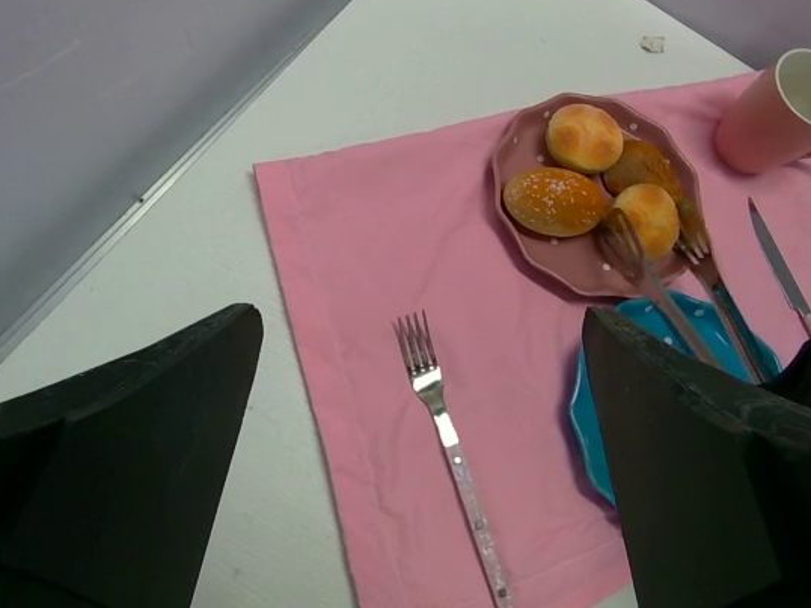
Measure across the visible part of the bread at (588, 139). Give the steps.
True span ≈ 6.3 cm
Edge pixels: (549, 127), (619, 150)
Span in the image = √((619 − 549)² + (150 − 127)²) = 74 px
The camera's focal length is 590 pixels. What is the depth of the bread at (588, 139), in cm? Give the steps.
Distance = focal length × true span / span in the image = 590 × 6.3 / 74 = 50.2 cm
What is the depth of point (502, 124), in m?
0.537
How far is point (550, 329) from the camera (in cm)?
47.9
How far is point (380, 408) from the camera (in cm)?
43.3
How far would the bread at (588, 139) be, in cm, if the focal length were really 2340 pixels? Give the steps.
Distance = focal length × true span / span in the image = 2340 × 6.3 / 74 = 199.2 cm
